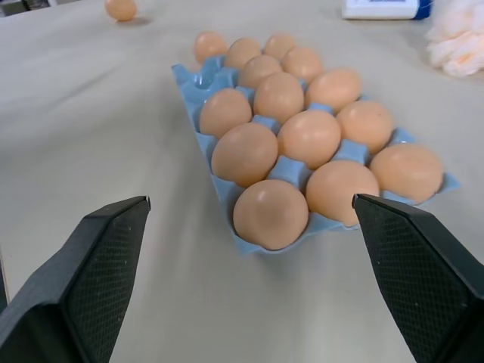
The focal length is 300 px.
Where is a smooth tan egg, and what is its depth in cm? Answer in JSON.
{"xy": [271, 213], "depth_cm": 11.3}
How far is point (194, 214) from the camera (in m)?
0.15
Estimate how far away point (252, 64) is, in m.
0.18
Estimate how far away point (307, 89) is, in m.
0.18
